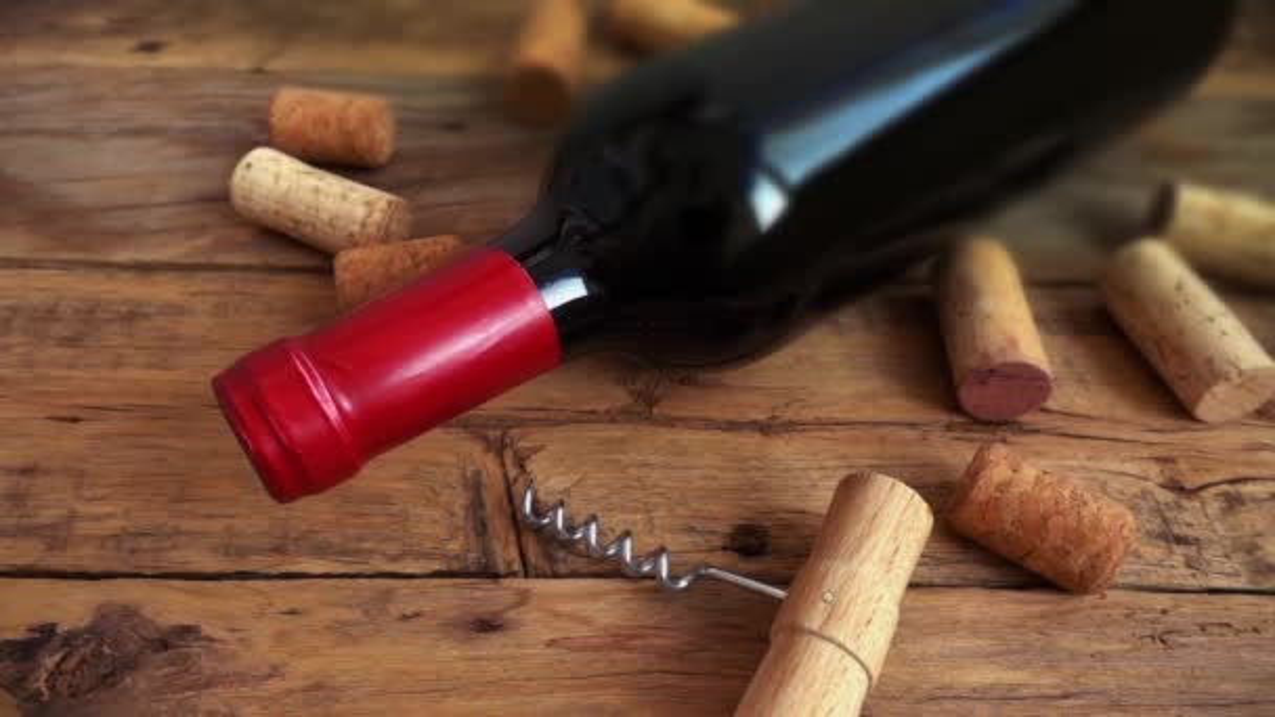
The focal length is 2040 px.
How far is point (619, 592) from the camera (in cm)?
40.0
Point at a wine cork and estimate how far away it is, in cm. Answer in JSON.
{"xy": [1187, 334], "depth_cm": 44.7}
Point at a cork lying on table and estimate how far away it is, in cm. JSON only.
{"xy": [990, 334], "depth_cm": 43.4}
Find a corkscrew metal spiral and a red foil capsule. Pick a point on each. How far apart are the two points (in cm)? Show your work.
Corkscrew metal spiral: at (625, 550), depth: about 40.3 cm
Red foil capsule: at (389, 372), depth: about 35.4 cm
Offset in the image plane: about 5.4 cm
Depth offset = 40.3 - 35.4 = 4.9 cm
Distance = sqrt(offset in the image plane^2 + depth offset^2) = sqrt(5.4^2 + 4.9^2) = 7.3 cm
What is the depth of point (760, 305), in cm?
38.7
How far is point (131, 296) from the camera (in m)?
0.443
